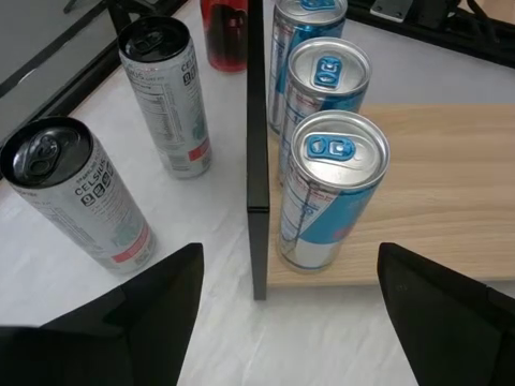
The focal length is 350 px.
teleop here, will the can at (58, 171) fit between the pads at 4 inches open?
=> Yes
